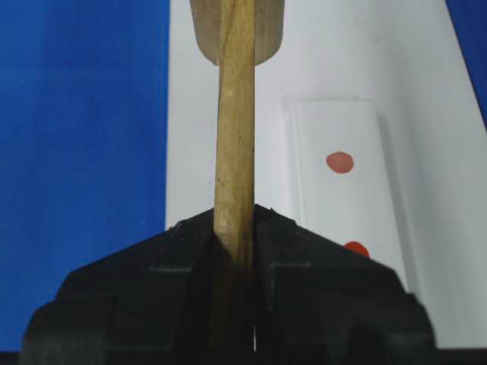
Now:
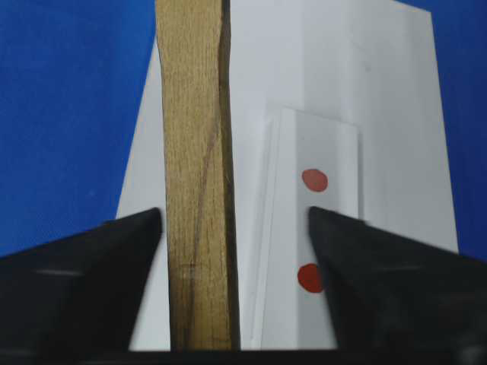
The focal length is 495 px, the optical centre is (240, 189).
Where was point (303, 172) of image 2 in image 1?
[327, 157]
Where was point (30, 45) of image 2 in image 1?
[65, 104]
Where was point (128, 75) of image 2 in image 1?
[153, 108]
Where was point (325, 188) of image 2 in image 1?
[351, 167]
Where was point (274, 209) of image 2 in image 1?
[304, 198]
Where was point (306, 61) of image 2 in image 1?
[314, 52]
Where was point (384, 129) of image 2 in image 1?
[405, 96]
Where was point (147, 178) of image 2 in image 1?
[185, 196]
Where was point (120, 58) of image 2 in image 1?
[143, 95]
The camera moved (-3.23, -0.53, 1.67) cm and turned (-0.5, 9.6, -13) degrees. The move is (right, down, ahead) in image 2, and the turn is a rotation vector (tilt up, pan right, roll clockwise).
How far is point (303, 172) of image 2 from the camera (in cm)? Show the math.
Same point in image 1: (327, 157)
Lens distortion: small
Corrected for the turn = (327, 157) rotated by (0.5, -9.6, 13) degrees = (249, 164)
Shift in x = 249 − 303 = -54 px
Pixels from centre = 249 − 240 = 9 px
Depth = (focal length × move right − pixels from centre × move ahead) / shift = (495 × (-3.23) − 9 × 1.67) / (-54) = (-1598.85 − 15.03) / (-54) = -1613.88 / (-54) = 29.9 cm
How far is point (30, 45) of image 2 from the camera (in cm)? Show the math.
Same point in image 1: (65, 104)
Lens distortion: small
Corrected for the turn = (65, 104) rotated by (0.5, -9.6, 13) degrees = (-8, 43)
Shift in x = -8 − 30 = -38 px
Pixels from centre = -8 − 240 = -248 px
Depth = (focal length × move right − pixels from centre × move ahead) / shift = (495 × (-3.23) − (-248) × 1.67) / (-38) = (-1598.85 − (-414.16)) / (-38) = -1184.69 / (-38) = 31.2 cm
